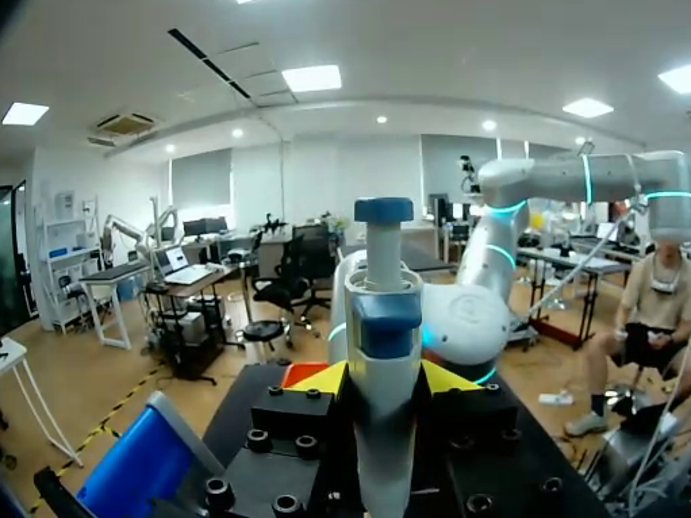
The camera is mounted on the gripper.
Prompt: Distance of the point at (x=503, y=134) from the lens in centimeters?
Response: 448 cm, roughly.

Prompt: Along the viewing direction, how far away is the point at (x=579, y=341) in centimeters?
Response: Approximately 171 cm.

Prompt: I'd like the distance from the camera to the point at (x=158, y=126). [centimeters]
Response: Around 328 cm.

